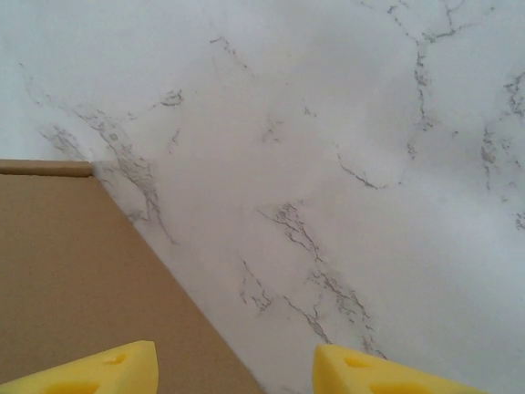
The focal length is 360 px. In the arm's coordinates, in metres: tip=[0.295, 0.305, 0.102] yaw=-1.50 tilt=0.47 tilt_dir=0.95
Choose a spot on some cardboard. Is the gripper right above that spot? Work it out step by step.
Cardboard: at (54, 282)
Spot straight below the gripper: (304, 271)
Offset right in the picture: about -0.086 m
Offset up in the picture: about 0.005 m (measured in the arm's xy plane; from this camera angle, the point appears below the landing spot)
Picture right, in the arm's axes = (cos(yaw), sin(yaw)) = (cos(-1.50), sin(-1.50)) = (0.071, -0.997)
Picture up, in the arm's axes = (-sin(yaw), cos(yaw)) = (0.997, 0.071)
Move = offset right * picture right + offset up * picture up = -0.086 * (0.071, -0.997) + 0.005 * (0.997, 0.071) = (-0.001, 0.086) m
Goal = tip + move = (0.295, 0.305) + (-0.001, 0.086) = (0.294, 0.391) m
Length of the move = sqrt((-0.001)^2 + 0.086^2) = 0.086 m
Lined up (within 0.02 m)? 0.086 >= 0.02, so no
